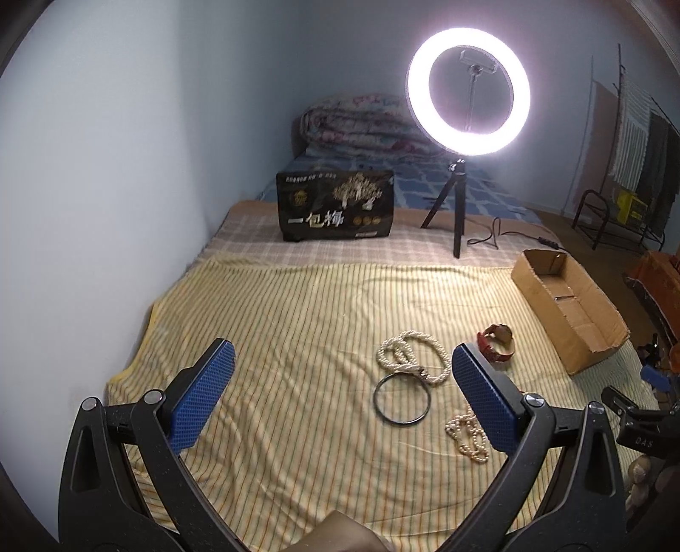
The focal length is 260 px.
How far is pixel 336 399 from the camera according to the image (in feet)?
0.904

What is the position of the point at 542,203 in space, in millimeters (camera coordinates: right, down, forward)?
(1675, -539, 1654)

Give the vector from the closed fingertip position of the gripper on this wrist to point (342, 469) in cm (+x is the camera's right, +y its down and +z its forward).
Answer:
(0.2, 17.1, 7.9)

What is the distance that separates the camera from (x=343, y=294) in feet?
1.352

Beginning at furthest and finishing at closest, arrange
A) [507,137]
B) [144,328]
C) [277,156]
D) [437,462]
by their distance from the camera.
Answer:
[277,156], [507,137], [144,328], [437,462]

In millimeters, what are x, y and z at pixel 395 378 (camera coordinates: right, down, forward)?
(67, 136, 298)

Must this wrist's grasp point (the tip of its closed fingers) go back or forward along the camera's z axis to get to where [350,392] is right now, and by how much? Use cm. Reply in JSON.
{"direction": "forward", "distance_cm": 15.3}

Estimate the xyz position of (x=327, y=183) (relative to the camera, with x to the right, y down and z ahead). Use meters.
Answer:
(-0.027, -0.163, 0.490)

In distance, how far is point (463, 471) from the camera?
0.194 metres

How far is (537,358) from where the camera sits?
299mm

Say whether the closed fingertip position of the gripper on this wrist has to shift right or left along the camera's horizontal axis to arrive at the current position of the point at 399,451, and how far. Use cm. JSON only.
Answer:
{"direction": "right", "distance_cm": 6.2}

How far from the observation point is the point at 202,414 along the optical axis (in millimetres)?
73

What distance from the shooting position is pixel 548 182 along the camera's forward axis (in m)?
1.538

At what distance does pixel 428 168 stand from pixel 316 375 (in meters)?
1.088

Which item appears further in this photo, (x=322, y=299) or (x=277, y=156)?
(x=277, y=156)

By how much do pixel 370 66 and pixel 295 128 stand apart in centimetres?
59.3

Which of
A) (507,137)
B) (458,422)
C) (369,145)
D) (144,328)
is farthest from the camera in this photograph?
(369,145)

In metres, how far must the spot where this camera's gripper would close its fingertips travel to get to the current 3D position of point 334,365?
0.200

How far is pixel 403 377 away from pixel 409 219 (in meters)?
0.436

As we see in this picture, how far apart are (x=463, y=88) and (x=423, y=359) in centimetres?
46.4

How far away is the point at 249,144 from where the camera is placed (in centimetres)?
68.5

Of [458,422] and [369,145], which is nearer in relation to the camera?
[458,422]

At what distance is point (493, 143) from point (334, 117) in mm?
835

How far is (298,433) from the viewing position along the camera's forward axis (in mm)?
239

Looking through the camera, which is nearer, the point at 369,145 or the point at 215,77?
the point at 215,77

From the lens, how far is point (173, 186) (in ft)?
1.269

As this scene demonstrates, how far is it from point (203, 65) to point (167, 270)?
1.423ft
